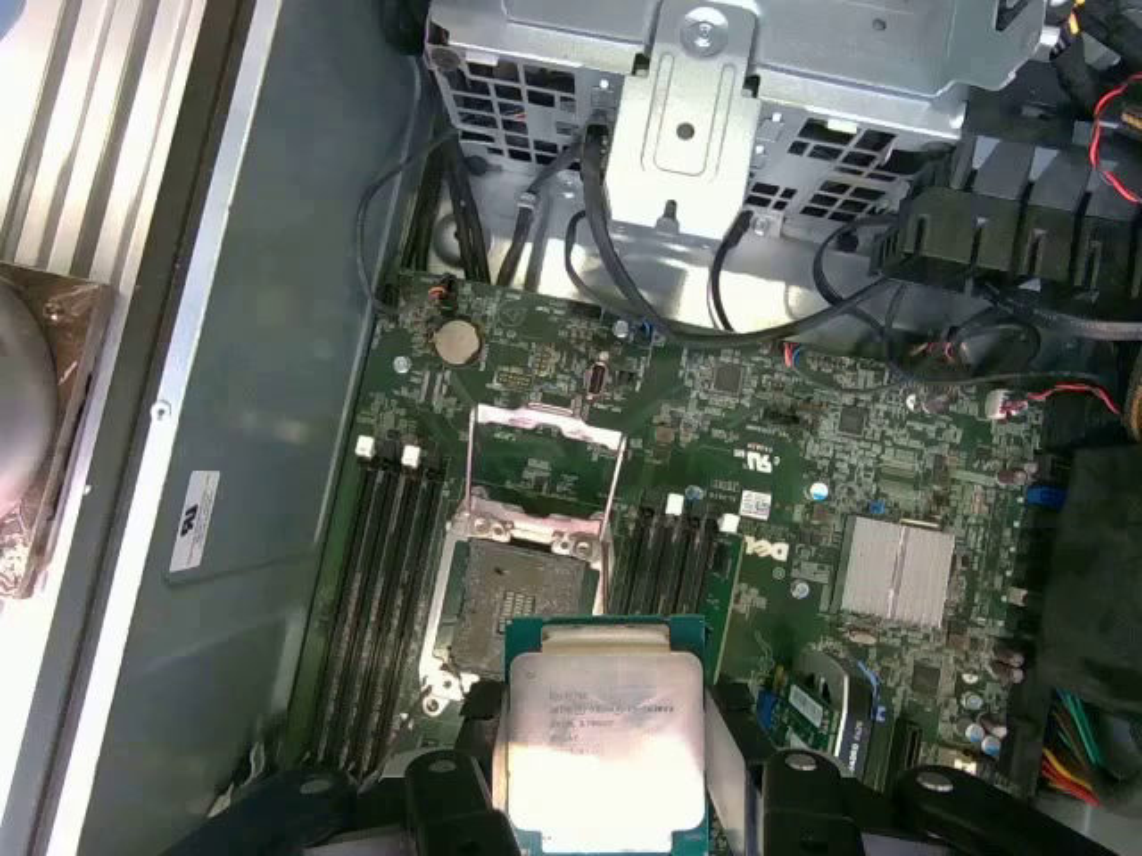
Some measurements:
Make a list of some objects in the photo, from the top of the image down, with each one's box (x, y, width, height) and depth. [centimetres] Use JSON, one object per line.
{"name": "black cable", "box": [443, 139, 48, 143], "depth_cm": 33.6}
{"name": "black cable", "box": [496, 143, 84, 144], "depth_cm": 33.7}
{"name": "black cable", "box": [401, 148, 43, 123], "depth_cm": 34.1}
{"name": "black cable", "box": [708, 210, 45, 122], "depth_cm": 32.5}
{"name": "black cable", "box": [812, 216, 84, 121], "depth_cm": 30.9}
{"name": "green computer motherboard", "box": [286, 275, 754, 510], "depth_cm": 31.5}
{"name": "black cable", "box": [978, 284, 164, 57], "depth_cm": 23.3}
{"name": "black memory slot", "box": [316, 465, 80, 298], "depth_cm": 31.5}
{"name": "black memory slot", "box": [334, 469, 85, 301], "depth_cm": 31.4}
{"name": "black memory slot", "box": [355, 478, 84, 296], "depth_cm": 31.1}
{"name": "black memory slot", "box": [608, 508, 47, 107], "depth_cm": 31.0}
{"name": "black memory slot", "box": [630, 514, 39, 101], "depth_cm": 31.1}
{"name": "silver heatsink", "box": [839, 517, 116, 111], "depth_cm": 30.2}
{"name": "black memory slot", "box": [674, 519, 40, 96], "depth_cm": 30.8}

